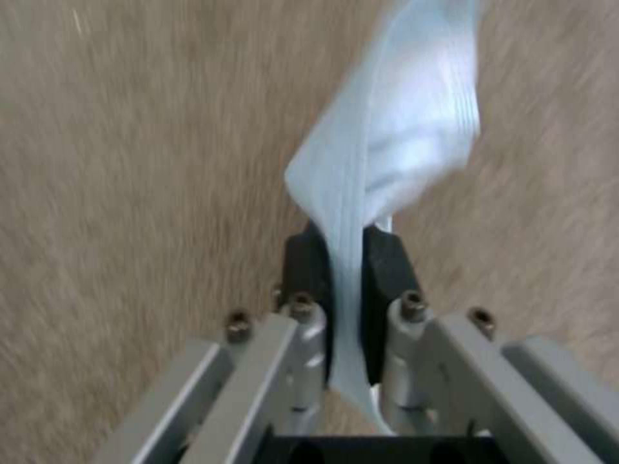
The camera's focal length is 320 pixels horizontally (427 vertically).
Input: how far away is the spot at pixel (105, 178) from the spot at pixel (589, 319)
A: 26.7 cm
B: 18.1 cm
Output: A
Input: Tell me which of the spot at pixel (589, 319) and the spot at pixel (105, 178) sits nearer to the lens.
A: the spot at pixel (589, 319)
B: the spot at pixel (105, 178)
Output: B
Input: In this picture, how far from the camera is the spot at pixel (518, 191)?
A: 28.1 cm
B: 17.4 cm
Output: B
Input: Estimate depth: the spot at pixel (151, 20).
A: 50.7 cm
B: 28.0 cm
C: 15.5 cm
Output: C
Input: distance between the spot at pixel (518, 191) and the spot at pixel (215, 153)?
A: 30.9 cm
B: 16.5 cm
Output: B
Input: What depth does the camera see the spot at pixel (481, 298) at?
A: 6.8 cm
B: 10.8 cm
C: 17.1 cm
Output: C
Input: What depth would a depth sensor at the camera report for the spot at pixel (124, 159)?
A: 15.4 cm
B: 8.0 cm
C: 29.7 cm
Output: A
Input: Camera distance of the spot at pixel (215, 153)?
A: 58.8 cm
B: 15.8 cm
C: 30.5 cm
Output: B
